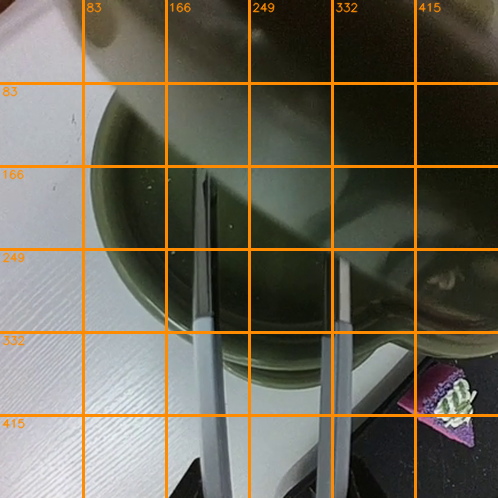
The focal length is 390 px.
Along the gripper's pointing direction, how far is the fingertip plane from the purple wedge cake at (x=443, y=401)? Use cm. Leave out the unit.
13.2
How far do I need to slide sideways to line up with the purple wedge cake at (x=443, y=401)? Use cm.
12.2 to the right
